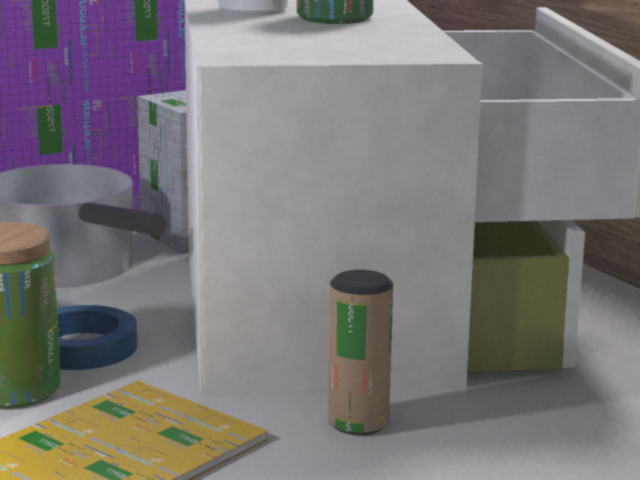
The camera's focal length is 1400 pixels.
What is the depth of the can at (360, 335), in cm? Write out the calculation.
Real size ~ 14.0 cm
Endpoints: (357, 435), (362, 270)
Apparent size = sqrt((362 - 357)**2 + (435 - 270)**2) = 165 px
Distance = focal length * real size / apparent size = 1400 * 14.0 / 165 = 118.8 cm
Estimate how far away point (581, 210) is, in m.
1.263
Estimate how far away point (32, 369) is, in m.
1.224
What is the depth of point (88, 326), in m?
1.401
